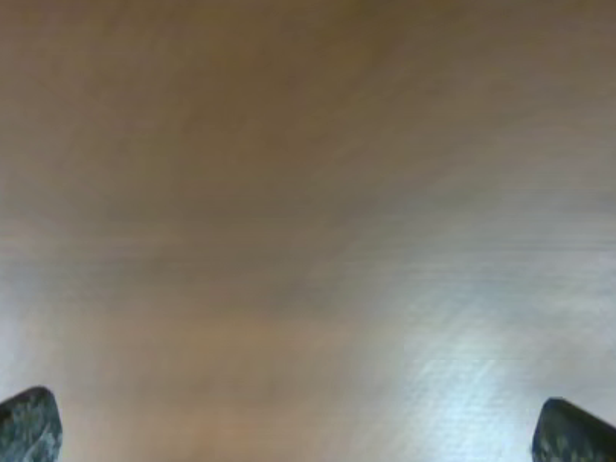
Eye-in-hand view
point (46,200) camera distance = 17.3 cm
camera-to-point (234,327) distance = 20.0 cm
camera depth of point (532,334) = 21.7 cm
